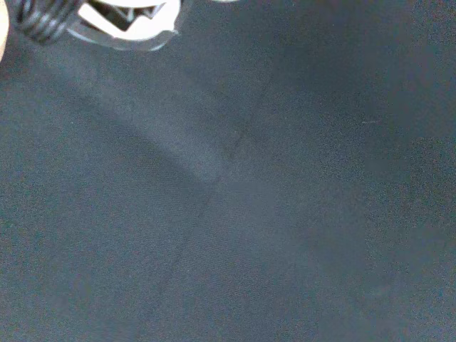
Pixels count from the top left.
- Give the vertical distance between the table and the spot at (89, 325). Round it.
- 0 inches
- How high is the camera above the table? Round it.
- 12 inches
